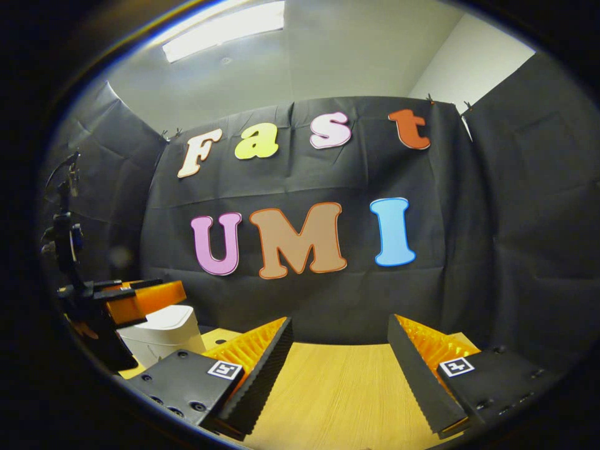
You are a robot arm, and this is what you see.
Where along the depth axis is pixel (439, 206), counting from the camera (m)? 0.684m
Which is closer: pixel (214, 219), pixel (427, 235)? Pixel (427, 235)
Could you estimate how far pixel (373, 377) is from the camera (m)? 0.407m
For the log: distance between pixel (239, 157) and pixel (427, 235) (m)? 0.956m
